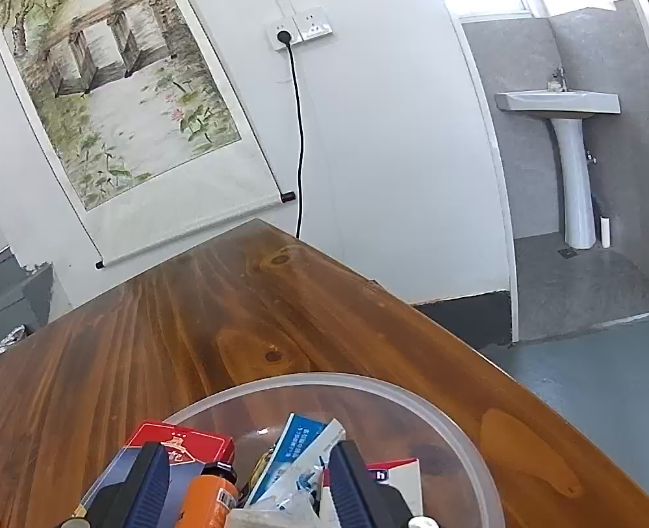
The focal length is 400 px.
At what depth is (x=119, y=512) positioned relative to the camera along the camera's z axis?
0.222 feet

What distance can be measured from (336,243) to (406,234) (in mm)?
219

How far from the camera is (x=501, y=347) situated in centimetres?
133.2

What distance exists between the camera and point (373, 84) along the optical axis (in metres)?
1.046

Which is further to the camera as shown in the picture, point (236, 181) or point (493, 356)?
point (493, 356)

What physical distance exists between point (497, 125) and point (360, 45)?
1.070 metres

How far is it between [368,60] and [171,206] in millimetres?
765

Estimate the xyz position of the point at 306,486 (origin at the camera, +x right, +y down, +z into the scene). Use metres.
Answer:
(-0.006, 0.103, 0.167)

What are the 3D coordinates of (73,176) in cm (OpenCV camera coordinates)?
(-86.0, -35.6, 120.7)

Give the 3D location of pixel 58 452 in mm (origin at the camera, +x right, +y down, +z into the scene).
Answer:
(-243, 167, 278)

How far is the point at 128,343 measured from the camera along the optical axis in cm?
44.9

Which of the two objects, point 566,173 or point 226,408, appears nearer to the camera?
point 226,408

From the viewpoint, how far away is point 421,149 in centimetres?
110.7

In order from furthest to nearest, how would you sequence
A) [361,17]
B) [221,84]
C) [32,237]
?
[32,237], [221,84], [361,17]

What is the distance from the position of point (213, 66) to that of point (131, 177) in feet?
1.516

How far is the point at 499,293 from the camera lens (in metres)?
1.258

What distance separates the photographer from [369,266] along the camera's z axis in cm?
126.9

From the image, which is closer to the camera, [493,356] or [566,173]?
[493,356]

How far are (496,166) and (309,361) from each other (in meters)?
1.023

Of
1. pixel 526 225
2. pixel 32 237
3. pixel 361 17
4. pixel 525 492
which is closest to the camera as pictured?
pixel 525 492

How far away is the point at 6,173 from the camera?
3.949ft

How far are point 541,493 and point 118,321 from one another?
563 millimetres

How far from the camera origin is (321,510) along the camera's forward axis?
0.154 metres
